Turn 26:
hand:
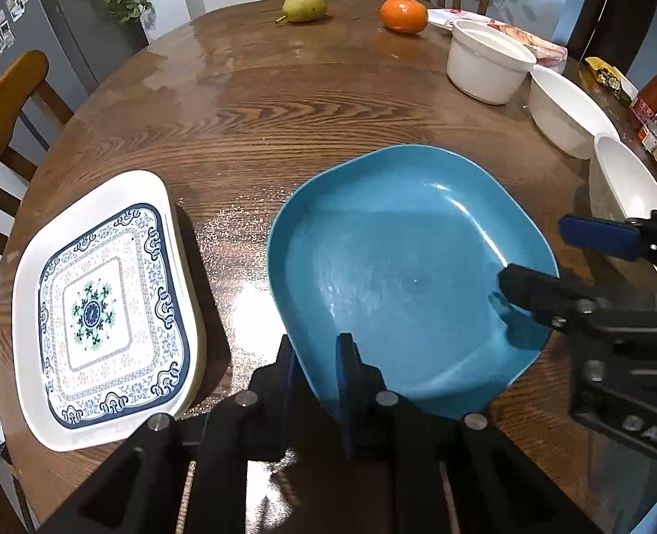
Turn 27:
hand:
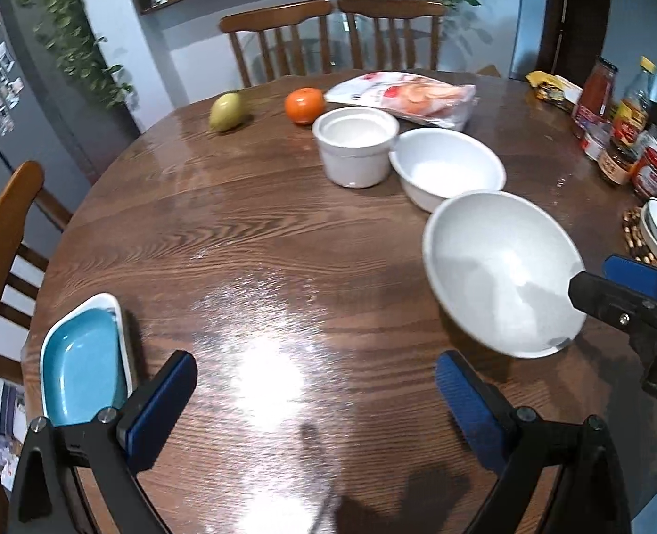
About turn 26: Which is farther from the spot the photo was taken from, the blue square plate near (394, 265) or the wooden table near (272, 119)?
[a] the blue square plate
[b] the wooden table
b
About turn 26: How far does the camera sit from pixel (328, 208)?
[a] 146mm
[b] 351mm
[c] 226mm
a
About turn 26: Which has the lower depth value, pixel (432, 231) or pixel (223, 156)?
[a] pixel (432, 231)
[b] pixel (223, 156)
a
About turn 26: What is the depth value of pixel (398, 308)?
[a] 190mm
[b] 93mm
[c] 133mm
c
